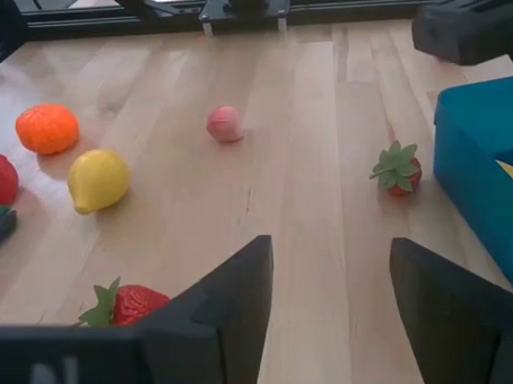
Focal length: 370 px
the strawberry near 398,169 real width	0.033 metres
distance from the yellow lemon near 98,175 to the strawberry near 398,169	0.229 metres
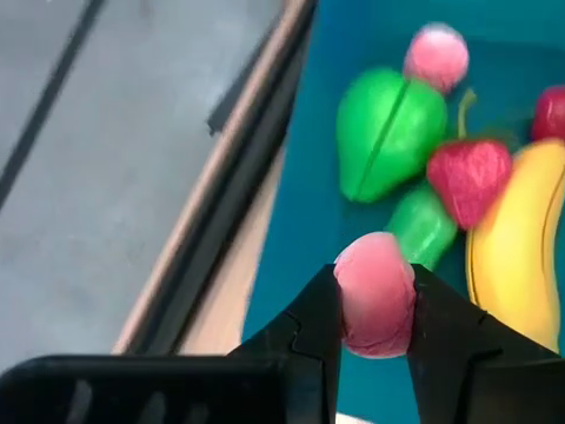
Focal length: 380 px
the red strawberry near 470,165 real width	0.031 metres
